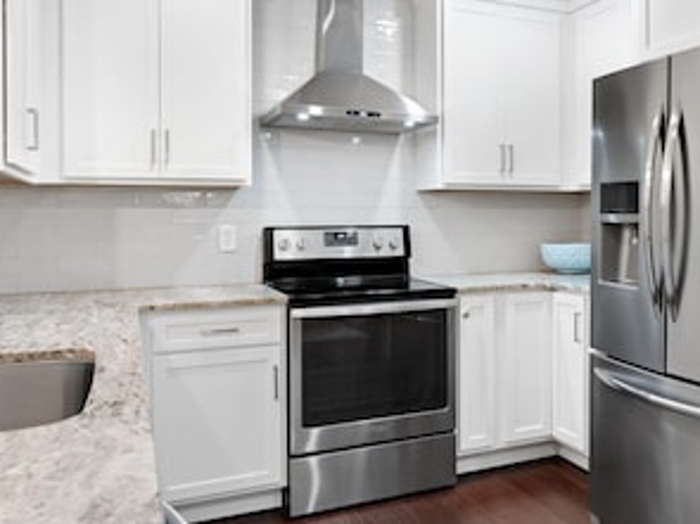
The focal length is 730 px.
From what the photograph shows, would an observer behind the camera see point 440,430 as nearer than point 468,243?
Yes

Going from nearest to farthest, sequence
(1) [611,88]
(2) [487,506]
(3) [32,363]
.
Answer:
(3) [32,363], (1) [611,88], (2) [487,506]

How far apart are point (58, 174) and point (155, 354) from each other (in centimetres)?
81

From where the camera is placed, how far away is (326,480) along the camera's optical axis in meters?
3.04

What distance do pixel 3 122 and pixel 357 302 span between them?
139 cm

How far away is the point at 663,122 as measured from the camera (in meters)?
2.18

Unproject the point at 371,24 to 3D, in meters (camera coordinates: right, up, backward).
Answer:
(0.12, 1.22, -3.71)

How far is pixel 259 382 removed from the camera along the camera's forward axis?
299 centimetres

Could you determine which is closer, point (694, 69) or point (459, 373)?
point (694, 69)

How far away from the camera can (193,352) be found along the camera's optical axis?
9.57 feet

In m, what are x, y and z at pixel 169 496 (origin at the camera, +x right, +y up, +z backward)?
(-0.66, -0.88, -2.90)

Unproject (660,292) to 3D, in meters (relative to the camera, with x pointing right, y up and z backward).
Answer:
(0.99, -0.10, -2.20)

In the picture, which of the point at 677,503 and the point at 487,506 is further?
the point at 487,506

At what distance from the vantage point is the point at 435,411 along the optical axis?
319 cm

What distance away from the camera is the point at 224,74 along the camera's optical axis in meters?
3.20

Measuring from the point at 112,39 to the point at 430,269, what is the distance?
183 centimetres

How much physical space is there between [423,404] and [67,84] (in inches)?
76.4

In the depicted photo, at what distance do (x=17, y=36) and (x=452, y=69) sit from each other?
1861 mm

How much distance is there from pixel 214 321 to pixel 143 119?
2.92ft

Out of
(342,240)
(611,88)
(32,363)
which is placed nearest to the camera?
(32,363)

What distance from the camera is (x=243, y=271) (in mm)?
3541

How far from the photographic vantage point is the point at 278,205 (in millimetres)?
3598

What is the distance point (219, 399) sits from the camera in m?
2.95
